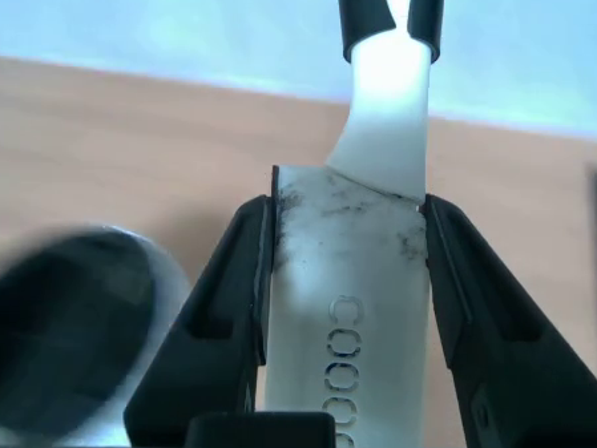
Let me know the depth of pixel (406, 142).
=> Its depth is about 13.4 centimeters.
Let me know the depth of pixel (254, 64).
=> Its depth is about 63.1 centimeters.
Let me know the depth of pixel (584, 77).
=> Its depth is about 47.3 centimeters.
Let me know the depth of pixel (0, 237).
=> Its depth is about 61.1 centimeters.
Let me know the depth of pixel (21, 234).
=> Its depth is about 60.7 centimeters.
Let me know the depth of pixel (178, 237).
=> Its depth is about 57.3 centimeters.
